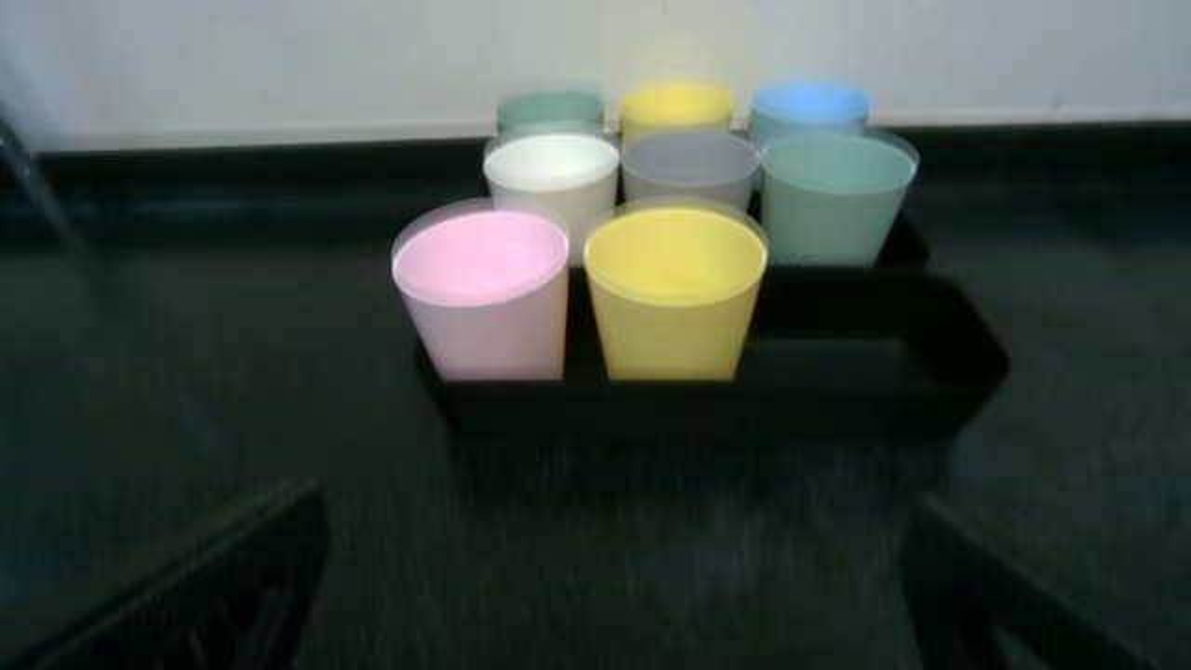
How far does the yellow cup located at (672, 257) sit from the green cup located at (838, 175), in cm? ~13.4cm
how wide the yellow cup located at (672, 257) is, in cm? ~6.9cm
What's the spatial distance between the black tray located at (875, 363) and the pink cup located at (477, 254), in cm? ~21.7cm
